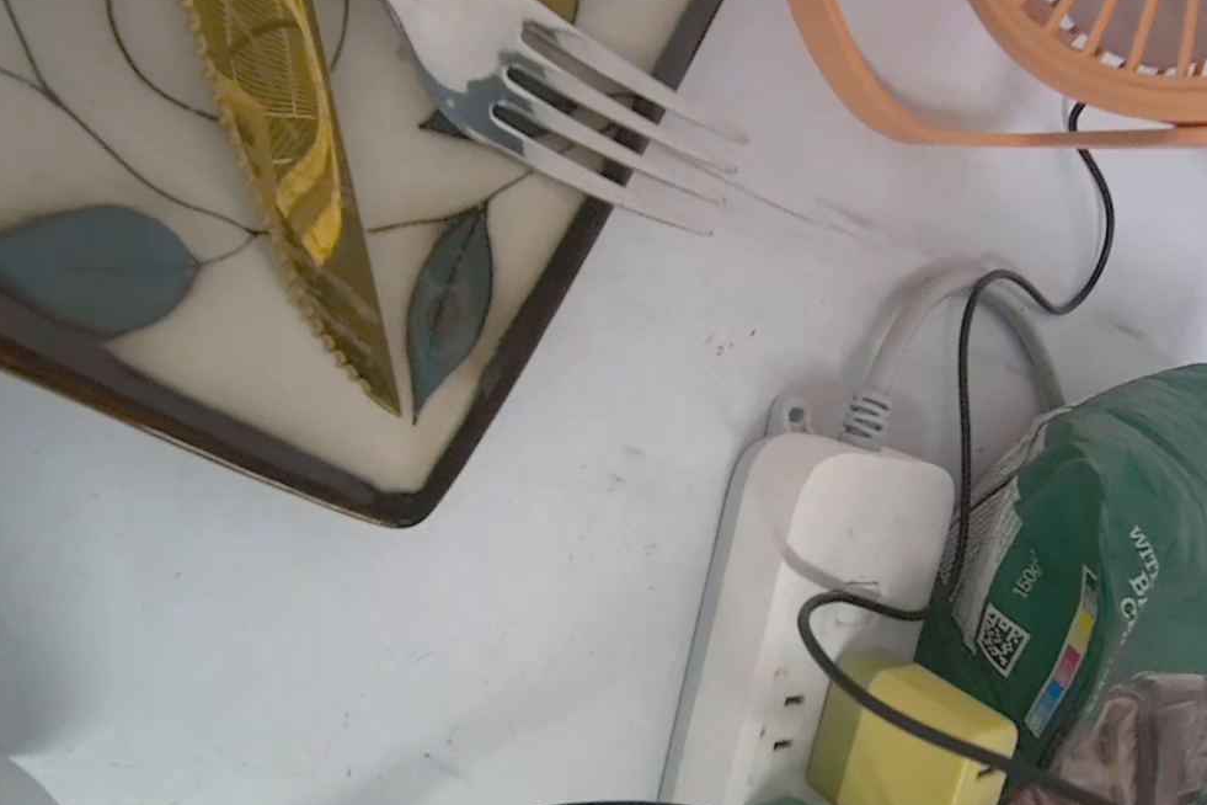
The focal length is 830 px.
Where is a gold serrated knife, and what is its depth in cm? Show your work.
Position in the image: (272, 56)
Endpoints: (218, 113), (328, 81)
Apparent size = √((328 - 218)² + (113 - 81)²) = 115 px
Physical size ≈ 1.7 cm
Distance = focal length · physical size / apparent size = 830 · 1.7 / 115 = 12.3 cm
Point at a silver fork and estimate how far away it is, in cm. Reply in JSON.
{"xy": [448, 12], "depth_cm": 13.8}
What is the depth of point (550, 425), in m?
0.196
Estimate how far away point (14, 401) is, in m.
0.130
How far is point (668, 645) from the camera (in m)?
0.243
